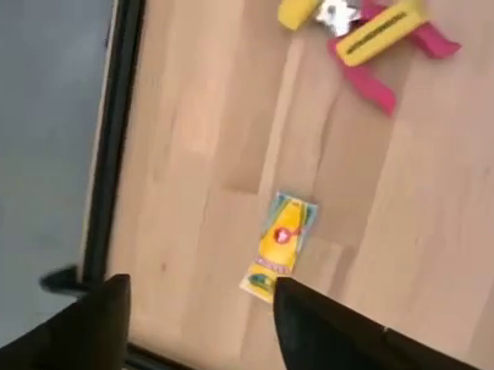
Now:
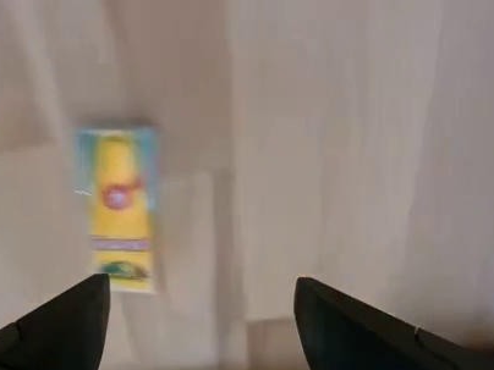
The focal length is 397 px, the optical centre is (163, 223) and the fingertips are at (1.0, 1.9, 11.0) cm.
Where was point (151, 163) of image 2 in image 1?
[310, 225]
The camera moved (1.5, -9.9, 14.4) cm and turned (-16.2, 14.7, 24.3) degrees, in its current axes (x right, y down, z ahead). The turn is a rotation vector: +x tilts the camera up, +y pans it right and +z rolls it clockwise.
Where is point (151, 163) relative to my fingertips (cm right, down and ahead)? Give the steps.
In image 1: (310, 225)
Lens distortion: small
Corrected for the turn = (310, 225) rotated by (16.2, -14.7, -24.3) degrees = (174, 75)
Disparity in y = 75 − 163 = -88 px
Pixels from centre = 75 − 223 = -148 px
Depth = (focal length × move down − pixels from centre × move ahead) ÷ disparity = (397 × (-9.9) − (-148) × 14.4) ÷ (-88) = (-3930.3 − (-2131.2)) ÷ (-88) = -1799.1 ÷ (-88) = 20.4 cm
Right of the camera = (x − centre x) × depth ÷ focal length = (151 − 163) × 20.4 ÷ 397 = -0.6 cm
Down from the camera = (y − centre y) × depth ÷ focal length = (163 − 223) × 20.4 ÷ 397 = -3.1 cm
From the fingertips = (right, down, depth) − fingertips = (-0.6, -3.1, 20.4) − (1.0, 1.9, 11.0) = (-1.6, -5.0, 9.4) cm
Between the fingers? no
